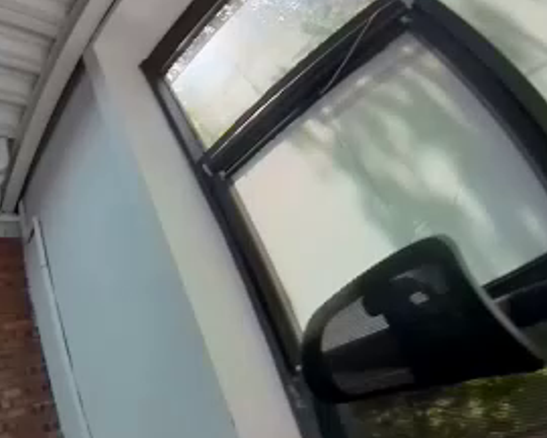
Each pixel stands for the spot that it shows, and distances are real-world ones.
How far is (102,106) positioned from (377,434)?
152.4cm

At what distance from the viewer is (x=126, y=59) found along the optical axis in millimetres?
1538

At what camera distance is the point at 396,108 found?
0.980 m

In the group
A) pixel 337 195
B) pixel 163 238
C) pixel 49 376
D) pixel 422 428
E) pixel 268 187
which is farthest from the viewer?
pixel 49 376

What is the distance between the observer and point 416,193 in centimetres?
90.4

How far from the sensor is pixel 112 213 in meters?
1.102

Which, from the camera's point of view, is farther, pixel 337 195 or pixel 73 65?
pixel 73 65

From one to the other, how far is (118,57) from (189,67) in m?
0.382

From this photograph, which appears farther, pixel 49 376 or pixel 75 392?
pixel 49 376

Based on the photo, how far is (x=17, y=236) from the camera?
1737mm

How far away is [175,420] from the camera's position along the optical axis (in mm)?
755

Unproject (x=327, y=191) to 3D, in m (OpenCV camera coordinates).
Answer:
(0.169, -0.088, 1.036)

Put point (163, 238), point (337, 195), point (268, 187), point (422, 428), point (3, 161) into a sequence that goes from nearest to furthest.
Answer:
point (422, 428), point (163, 238), point (337, 195), point (268, 187), point (3, 161)

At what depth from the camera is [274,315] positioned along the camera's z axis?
0.964m

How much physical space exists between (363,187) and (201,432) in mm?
864

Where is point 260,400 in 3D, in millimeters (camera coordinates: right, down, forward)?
(-13, 497, 762)

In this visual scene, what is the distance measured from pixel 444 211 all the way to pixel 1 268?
2.318m

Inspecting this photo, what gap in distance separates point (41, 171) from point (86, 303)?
108.2 centimetres

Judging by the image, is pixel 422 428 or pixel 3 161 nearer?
pixel 422 428

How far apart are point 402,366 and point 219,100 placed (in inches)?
49.73

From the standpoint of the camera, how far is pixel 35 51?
1419 mm

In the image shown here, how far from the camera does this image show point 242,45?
1.359 metres

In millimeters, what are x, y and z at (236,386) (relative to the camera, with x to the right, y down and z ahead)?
(-80, 430, 717)
